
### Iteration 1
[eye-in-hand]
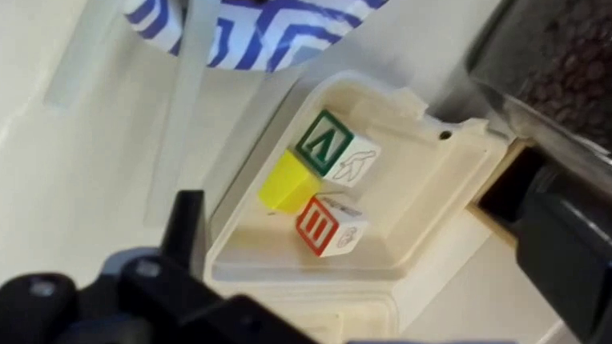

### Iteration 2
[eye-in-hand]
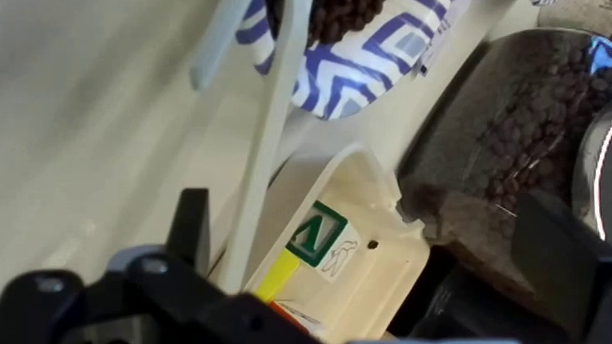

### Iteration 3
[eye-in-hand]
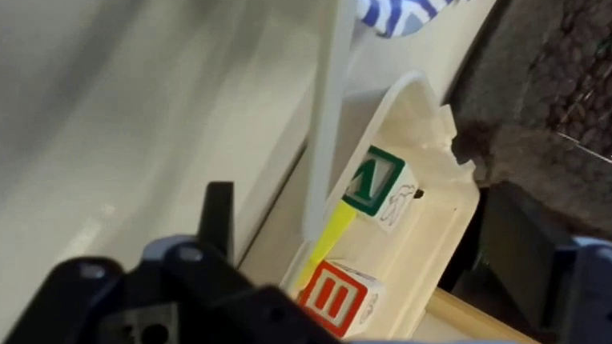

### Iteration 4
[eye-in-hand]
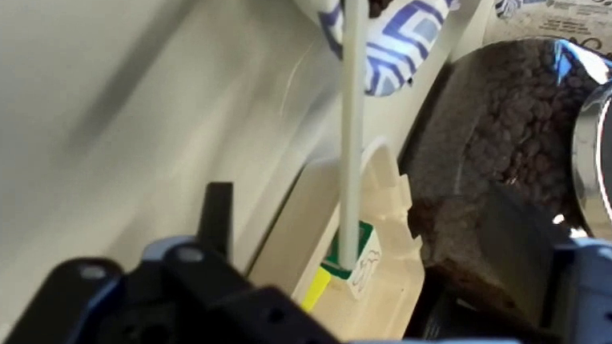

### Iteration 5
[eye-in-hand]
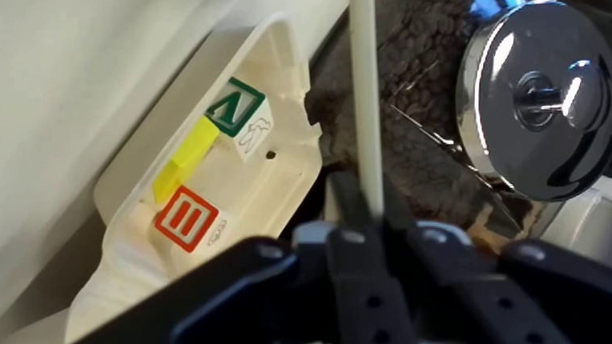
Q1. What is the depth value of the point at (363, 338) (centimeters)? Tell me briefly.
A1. That's 9.0 centimetres.

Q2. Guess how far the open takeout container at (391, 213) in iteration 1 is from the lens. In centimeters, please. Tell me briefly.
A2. The depth is 47.0 centimetres.

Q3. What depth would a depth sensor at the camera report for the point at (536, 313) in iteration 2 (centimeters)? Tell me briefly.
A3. Roughly 44.4 centimetres from the viewpoint.

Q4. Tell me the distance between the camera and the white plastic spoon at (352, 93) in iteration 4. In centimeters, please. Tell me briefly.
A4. It's about 16.9 centimetres away.

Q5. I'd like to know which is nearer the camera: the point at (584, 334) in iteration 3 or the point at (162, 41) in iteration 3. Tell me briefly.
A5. The closer one is the point at (584, 334) in iteration 3.

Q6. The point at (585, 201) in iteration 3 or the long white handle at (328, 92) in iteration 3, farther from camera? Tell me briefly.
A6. The point at (585, 201) in iteration 3 sits farther back.

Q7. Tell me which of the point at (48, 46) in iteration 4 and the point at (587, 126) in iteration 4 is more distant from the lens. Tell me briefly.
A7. Looks like the point at (587, 126) in iteration 4.

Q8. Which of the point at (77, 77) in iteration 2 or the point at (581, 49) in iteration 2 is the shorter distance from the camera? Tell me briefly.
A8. Going with the point at (77, 77) in iteration 2.

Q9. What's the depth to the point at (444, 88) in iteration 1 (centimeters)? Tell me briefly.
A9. It's about 41.1 centimetres away.

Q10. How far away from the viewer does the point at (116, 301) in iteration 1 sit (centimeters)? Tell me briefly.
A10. Its depth is about 11.1 centimetres.

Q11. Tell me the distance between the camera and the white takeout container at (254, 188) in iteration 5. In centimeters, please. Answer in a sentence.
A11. The camera is 44.8 centimetres from the white takeout container at (254, 188) in iteration 5.

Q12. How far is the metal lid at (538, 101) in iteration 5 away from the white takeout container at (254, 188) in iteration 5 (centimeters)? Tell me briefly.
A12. Somewhere around 20.5 centimetres.

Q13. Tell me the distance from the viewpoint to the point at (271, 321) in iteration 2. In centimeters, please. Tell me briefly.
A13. It's about 9.3 centimetres away.

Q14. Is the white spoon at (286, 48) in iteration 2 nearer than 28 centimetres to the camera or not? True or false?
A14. True.

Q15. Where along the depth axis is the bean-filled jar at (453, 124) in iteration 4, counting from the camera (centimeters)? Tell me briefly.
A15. Roughly 39.0 centimetres.

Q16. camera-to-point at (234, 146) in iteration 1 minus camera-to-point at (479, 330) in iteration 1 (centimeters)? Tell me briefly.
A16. Estimated -33.1 centimetres.

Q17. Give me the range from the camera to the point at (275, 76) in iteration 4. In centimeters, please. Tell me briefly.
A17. Somewhere near 22.2 centimetres.

